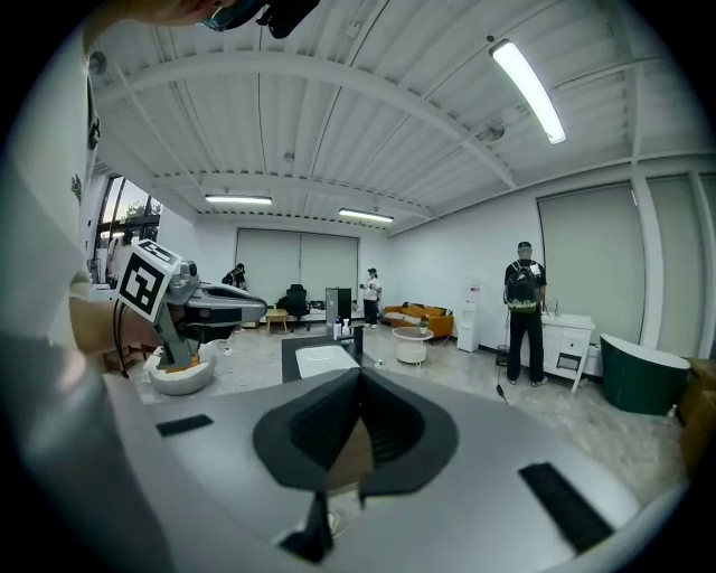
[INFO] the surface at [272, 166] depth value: 2.149 m.
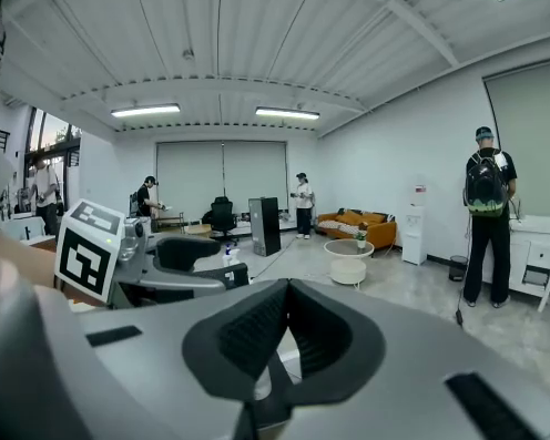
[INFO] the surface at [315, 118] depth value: 2.791 m.
